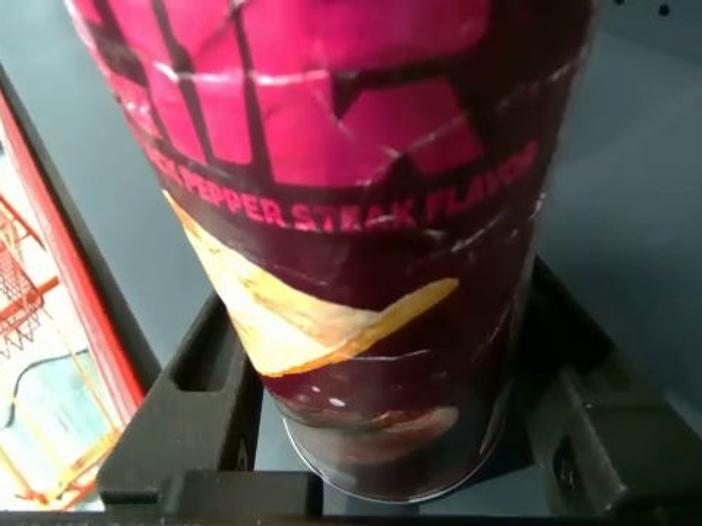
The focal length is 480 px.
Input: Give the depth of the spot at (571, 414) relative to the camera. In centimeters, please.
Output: 8.2 cm
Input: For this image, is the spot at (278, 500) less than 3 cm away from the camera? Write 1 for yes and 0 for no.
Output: 0
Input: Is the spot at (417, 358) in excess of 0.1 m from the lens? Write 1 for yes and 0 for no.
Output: 0
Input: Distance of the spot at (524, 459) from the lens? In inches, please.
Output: 5.8 in
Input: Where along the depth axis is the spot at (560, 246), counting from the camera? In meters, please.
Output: 0.207 m
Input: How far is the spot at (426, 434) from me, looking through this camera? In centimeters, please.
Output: 9.3 cm
